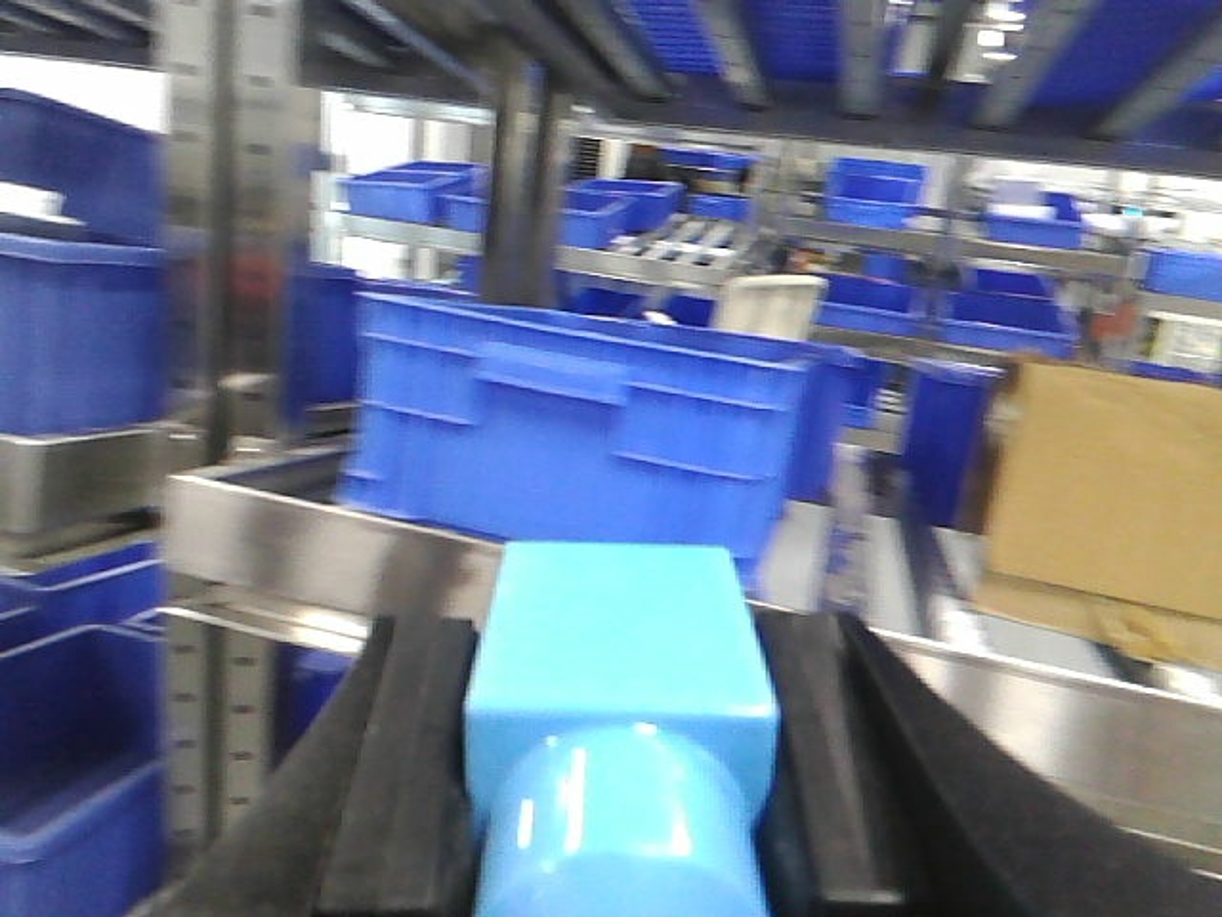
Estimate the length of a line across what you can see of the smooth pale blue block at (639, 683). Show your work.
True size ≈ 3.0 cm
Edge pixels: (470, 683), (770, 683)
Size in the image = 770 − 470 = 300 px
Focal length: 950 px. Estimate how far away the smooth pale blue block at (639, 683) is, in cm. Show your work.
Depth = focal length × true size ÷ size in the image = 950 × 3.0 ÷ 300 = 9.5 cm
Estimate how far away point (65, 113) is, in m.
1.052
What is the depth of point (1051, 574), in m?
0.742
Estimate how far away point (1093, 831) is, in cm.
7.6
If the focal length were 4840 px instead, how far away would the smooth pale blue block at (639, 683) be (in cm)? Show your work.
Depth = focal length × true size ÷ size in the image = 4840 × 3.0 ÷ 300 = 48.4 cm
